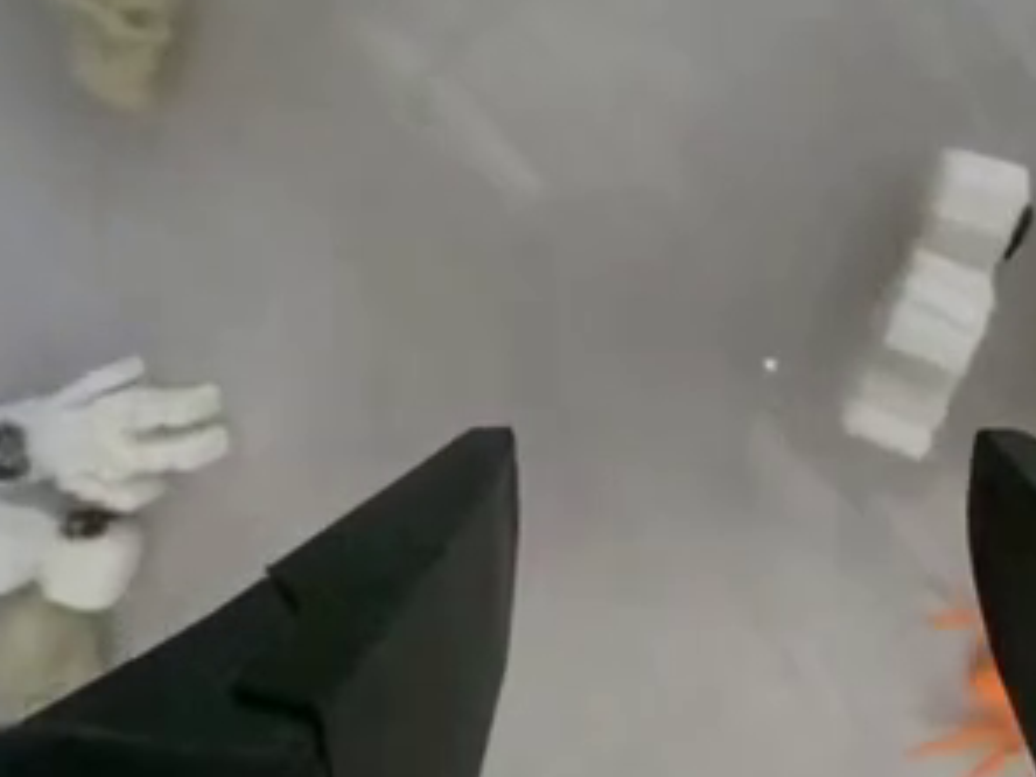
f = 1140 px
If the left half of the photo were blacked out, could you still see the small white bone @ (939, 309)?
Answer:
yes
Which side of the image, right or left, is farther from the small white bone @ (939, 309)?
Answer:
left
